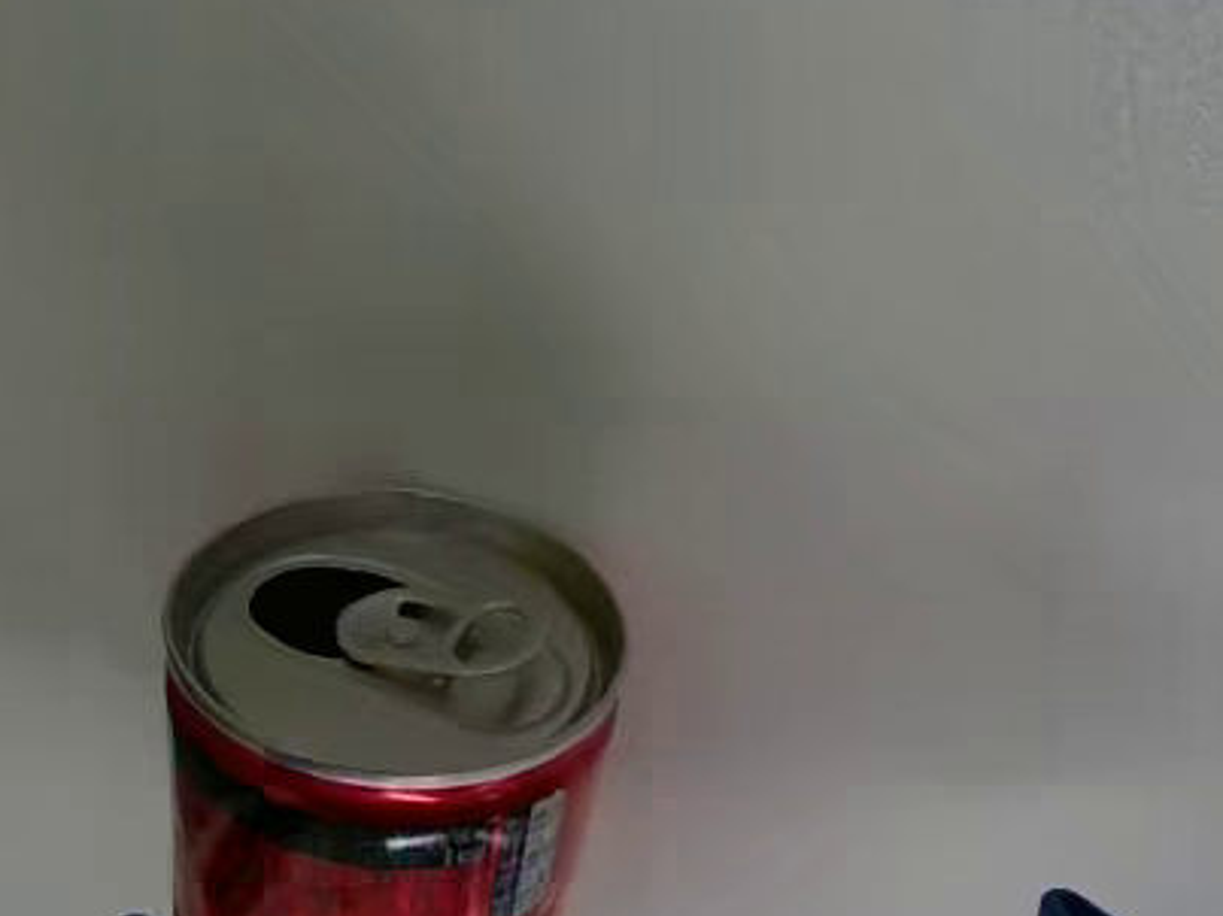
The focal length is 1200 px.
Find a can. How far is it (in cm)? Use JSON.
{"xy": [383, 768], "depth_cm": 12.2}
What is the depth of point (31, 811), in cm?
21.9
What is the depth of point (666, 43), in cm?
12.2
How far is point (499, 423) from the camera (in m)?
0.152
